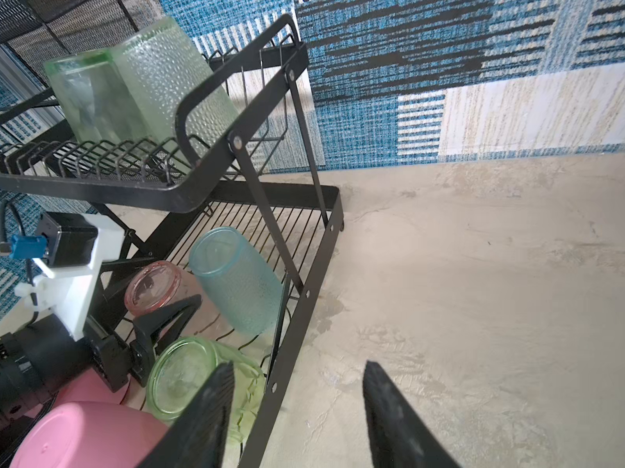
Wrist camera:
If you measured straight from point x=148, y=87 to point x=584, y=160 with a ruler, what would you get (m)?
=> 0.554 m
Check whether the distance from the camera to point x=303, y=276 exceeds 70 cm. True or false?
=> false
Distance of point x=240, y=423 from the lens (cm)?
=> 24.5 cm
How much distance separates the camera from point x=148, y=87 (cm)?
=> 18.3 cm
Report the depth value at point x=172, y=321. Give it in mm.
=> 267 mm
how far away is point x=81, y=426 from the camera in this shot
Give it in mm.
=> 192 mm
